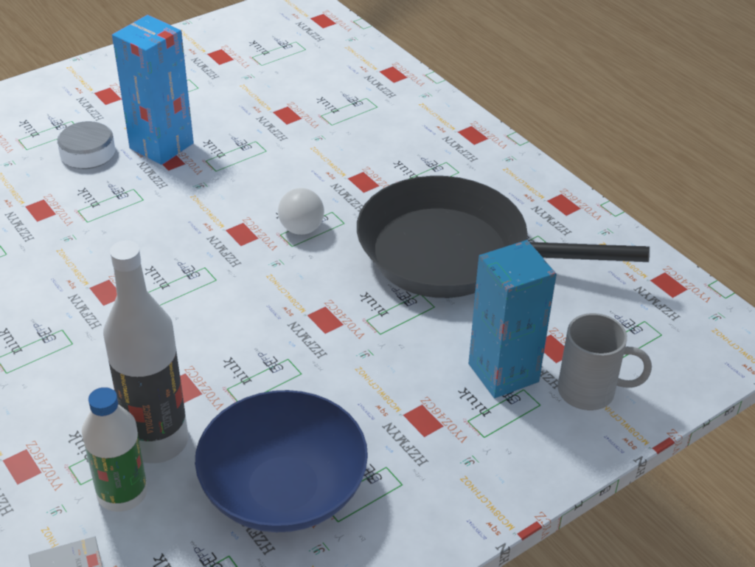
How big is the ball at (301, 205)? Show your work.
Real span ≈ 6.6 cm
Opposite edges: (301, 187), (301, 234)
Span in pixels = 234 − 187 = 47 px
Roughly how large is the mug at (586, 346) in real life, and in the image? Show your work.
Real span ≈ 10.3 cm
Opposite edges: (571, 321), (614, 392)
Span in pixels = √((614 − 571)² + (392 − 321)²) = 83 px
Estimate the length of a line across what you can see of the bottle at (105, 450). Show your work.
Real span ≈ 5.7 cm
Opposite edges: (86, 454), (139, 443)
Span in pixels = √((139 − 86)² + (454 − 443)²) = 54 px
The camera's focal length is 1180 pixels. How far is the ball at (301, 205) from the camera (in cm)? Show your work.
Distance from the camera = focal length × real span ÷ span in pixels = 1180 × 6.6 ÷ 47 = 165.7 cm
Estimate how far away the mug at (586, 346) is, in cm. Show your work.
Distance from the camera = focal length × real span ÷ span in pixels = 1180 × 10.3 ÷ 83 = 146.4 cm
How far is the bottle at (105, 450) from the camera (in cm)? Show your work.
Distance from the camera = focal length × real span ÷ span in pixels = 1180 × 5.7 ÷ 54 = 124.6 cm
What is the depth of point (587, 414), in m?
1.47
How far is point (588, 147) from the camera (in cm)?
334.2
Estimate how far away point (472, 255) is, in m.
1.67
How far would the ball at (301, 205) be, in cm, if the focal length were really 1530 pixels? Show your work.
Distance from the camera = focal length × real span ÷ span in pixels = 1530 × 6.6 ÷ 47 = 214.9 cm
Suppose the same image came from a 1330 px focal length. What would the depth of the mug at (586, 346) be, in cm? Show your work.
Distance from the camera = focal length × real span ÷ span in pixels = 1330 × 10.3 ÷ 83 = 165.0 cm
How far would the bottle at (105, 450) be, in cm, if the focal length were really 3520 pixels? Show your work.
Distance from the camera = focal length × real span ÷ span in pixels = 3520 × 5.7 ÷ 54 = 371.6 cm
